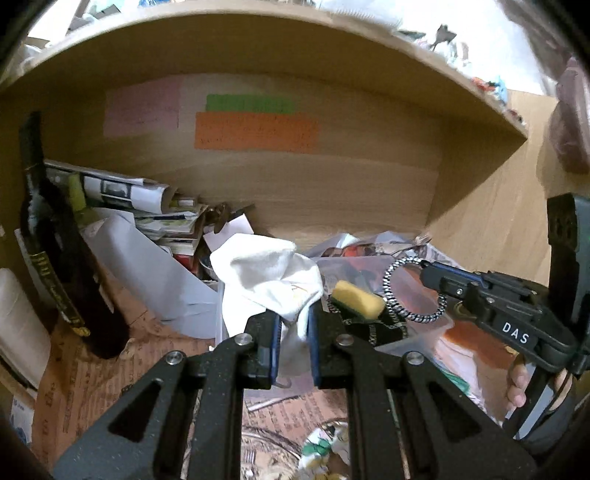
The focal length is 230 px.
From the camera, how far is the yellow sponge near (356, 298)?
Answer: 25.1 centimeters
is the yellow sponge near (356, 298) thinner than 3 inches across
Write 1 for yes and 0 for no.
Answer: 1
